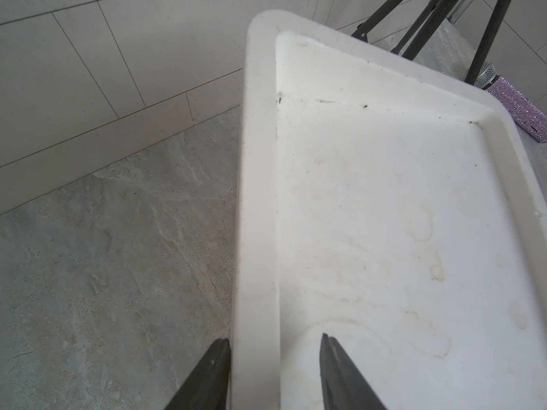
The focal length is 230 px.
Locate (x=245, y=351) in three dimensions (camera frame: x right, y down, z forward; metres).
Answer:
(-0.008, 0.042, 0.068)

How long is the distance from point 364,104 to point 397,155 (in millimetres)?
38

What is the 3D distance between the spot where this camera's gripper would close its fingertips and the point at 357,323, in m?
0.041

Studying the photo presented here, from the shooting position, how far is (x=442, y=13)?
0.318 m

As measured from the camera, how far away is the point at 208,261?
335 mm

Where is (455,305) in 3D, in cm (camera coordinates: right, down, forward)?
(9.7, 5.1, 11.8)

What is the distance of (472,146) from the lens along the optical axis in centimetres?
16.2

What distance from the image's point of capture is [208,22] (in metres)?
0.297

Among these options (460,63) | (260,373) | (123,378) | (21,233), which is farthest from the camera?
(460,63)

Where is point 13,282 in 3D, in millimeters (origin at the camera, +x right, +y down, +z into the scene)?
(-327, 91, 288)

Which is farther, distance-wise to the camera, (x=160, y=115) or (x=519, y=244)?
(x=160, y=115)

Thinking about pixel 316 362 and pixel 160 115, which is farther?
pixel 160 115

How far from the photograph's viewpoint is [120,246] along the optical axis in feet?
1.058

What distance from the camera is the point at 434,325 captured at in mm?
112

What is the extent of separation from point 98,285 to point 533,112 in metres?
0.921

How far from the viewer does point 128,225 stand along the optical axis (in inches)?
13.12

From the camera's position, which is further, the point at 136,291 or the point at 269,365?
the point at 136,291

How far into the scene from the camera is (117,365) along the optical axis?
10.90 inches

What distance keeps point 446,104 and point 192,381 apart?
205 mm

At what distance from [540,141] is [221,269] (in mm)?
786

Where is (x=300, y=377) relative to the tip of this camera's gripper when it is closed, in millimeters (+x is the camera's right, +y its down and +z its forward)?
(10, 15, 2)

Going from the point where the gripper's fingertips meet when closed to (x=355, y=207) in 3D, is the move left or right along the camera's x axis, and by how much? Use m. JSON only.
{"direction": "right", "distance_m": 0.044}

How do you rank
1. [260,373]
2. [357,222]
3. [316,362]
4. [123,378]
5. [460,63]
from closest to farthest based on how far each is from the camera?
[260,373] < [316,362] < [357,222] < [123,378] < [460,63]

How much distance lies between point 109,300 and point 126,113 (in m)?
0.232

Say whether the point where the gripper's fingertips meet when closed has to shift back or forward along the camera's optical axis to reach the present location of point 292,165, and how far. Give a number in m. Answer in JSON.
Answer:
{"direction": "forward", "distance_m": 0.033}

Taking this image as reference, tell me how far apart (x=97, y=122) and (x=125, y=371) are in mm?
294

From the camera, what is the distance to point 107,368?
0.275 metres
